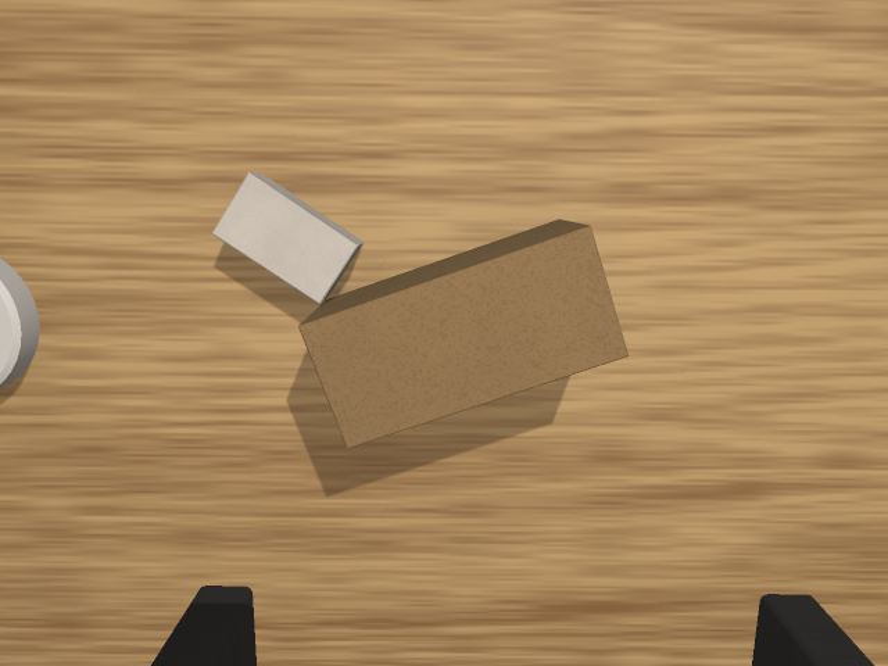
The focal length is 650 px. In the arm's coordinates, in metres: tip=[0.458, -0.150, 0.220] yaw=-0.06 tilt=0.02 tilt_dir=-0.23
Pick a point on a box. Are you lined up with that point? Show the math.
Box: at (464, 330)
Spot straight below the gripper: (462, 358)
Error right in the image: about 0.000 m
Error up in the image: about 0.013 m
Image right, in the arm's axes = (cos(yaw), sin(yaw)) = (cos(-0.06), sin(-0.06)) = (0.998, -0.060)
Image up, in the arm's axes = (-sin(yaw), cos(yaw)) = (0.060, 0.998)
Move = error right * image right + error up * image up = 0.000 * (0.998, -0.060) + 0.013 * (0.060, 0.998) = (0.001, 0.013) m
New position = tip + move = (0.458, -0.150) + (0.001, 0.013) = (0.459, -0.137) m
Length of the move = sqrt(0.001^2 + 0.013^2) = 0.013 m
Lined up (within 0.02 m)? 0.013 < 0.02, so yes
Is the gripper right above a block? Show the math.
Block: at (287, 236)
Spot straight below the gripper: (462, 358)
Error right in the image: about -0.091 m
Error up in the image: about 0.053 m
Image right, in the arm's axes = (cos(yaw), sin(yaw)) = (cos(-0.06), sin(-0.06)) = (0.998, -0.060)
Image up, in the arm's axes = (-sin(yaw), cos(yaw)) = (0.060, 0.998)
Move = error right * image right + error up * image up = -0.091 * (0.998, -0.060) + 0.053 * (0.060, 0.998) = (-0.088, 0.058) m
New position = tip + move = (0.458, -0.150) + (-0.088, 0.058) = (0.370, -0.092) m
Length of the move = sqrt((-0.088)^2 + 0.058^2) = 0.105 m
Lined up (within 0.02 m)? 0.105 >= 0.02, so no
